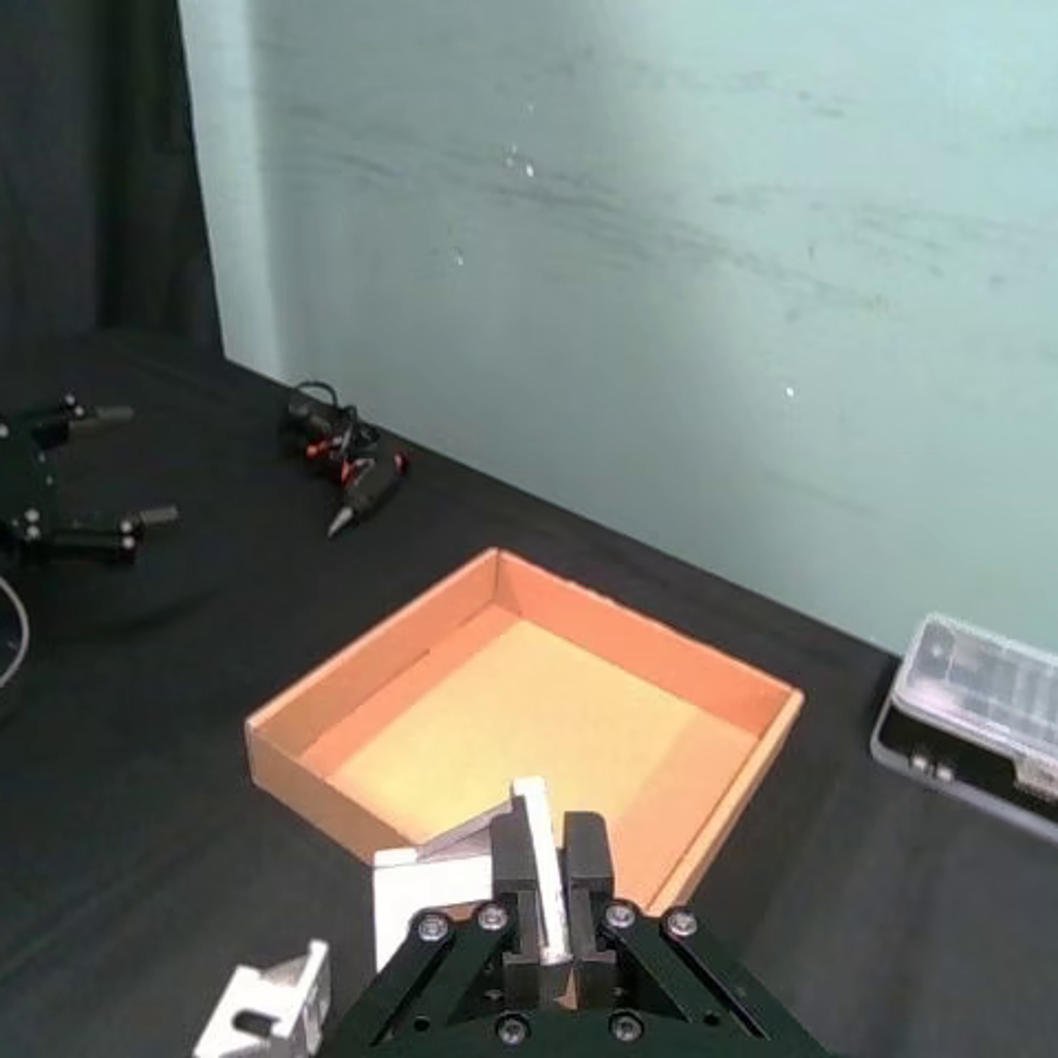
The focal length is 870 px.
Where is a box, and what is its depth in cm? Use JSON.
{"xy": [510, 673], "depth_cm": 50.1}
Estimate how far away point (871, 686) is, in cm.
51.9
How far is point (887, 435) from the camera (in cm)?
76.0
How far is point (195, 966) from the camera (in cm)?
34.2
